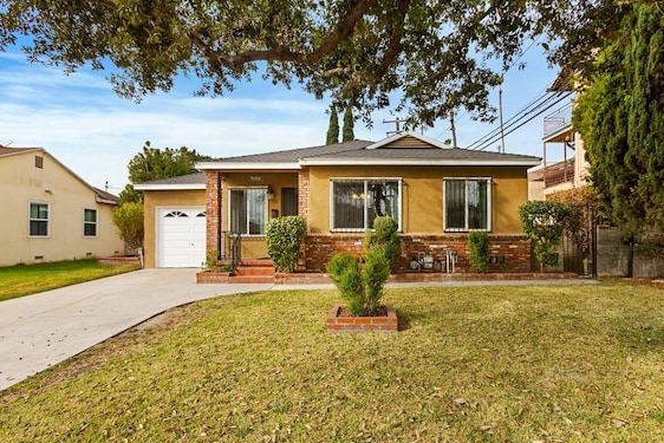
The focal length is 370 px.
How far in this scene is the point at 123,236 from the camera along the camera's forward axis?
53.1 ft

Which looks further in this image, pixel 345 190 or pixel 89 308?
pixel 345 190

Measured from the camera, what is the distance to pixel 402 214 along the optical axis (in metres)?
10.9

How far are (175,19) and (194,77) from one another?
201 centimetres

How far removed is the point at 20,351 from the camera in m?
4.80

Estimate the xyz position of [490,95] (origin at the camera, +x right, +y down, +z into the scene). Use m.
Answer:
(3.05, -2.42, 7.03)

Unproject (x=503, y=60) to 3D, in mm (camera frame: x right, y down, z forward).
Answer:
(3085, -2876, 6579)

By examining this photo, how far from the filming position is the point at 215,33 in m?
5.64

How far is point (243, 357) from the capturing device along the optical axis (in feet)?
14.4

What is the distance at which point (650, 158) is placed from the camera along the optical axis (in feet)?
24.7

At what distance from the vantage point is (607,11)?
576cm

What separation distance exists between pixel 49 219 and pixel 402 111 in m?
16.9

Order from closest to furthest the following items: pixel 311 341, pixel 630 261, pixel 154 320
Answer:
1. pixel 311 341
2. pixel 154 320
3. pixel 630 261

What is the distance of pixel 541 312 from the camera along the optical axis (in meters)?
6.15

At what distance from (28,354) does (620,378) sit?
6819mm

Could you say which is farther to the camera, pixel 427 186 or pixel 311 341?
pixel 427 186

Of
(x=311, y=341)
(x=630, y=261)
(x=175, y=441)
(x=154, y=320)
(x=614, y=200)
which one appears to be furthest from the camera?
(x=630, y=261)

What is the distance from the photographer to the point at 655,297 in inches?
289

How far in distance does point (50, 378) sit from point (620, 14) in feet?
30.7

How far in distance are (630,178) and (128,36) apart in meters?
9.99

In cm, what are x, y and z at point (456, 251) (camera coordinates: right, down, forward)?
(363, 86, 1061)

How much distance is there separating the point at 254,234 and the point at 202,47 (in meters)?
8.19

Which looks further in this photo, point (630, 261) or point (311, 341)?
point (630, 261)
